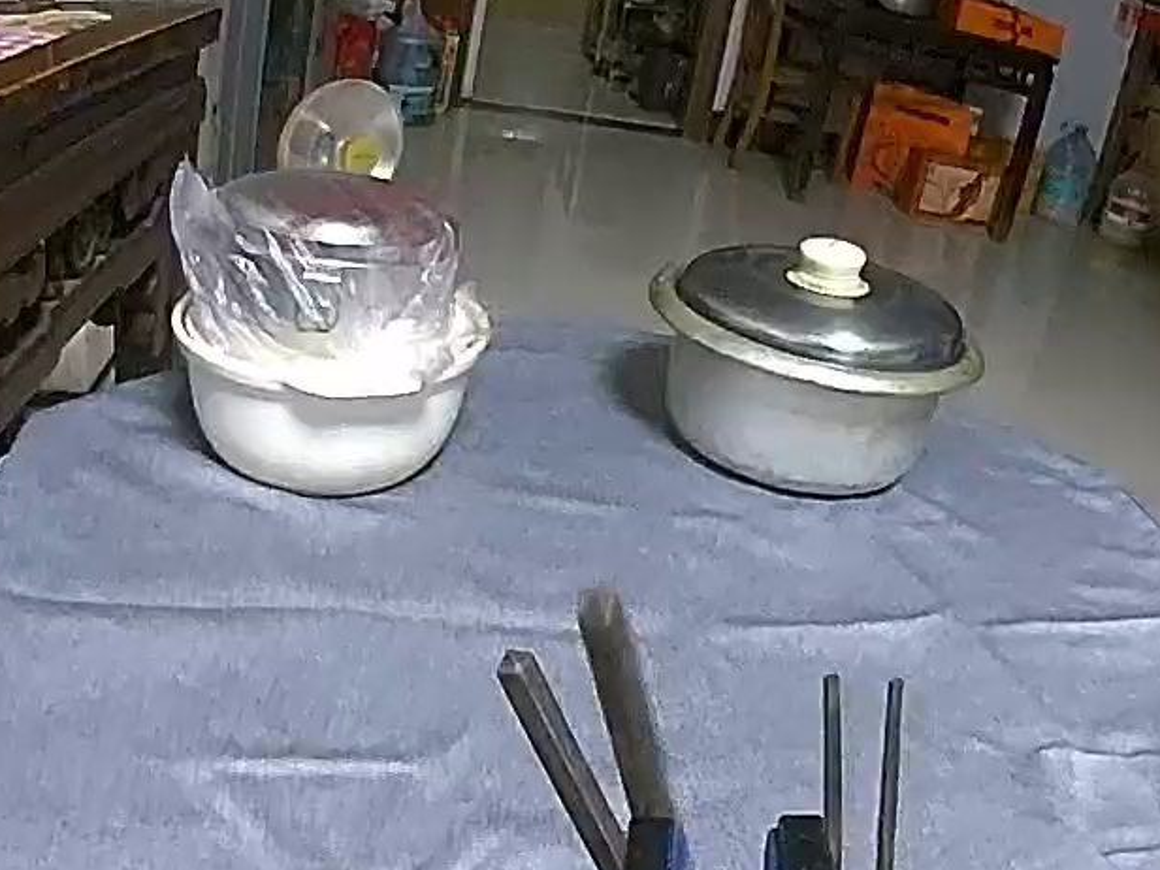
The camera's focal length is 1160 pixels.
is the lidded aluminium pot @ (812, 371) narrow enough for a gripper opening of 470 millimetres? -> Yes.
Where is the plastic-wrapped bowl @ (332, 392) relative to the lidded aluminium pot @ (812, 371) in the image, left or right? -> Left.
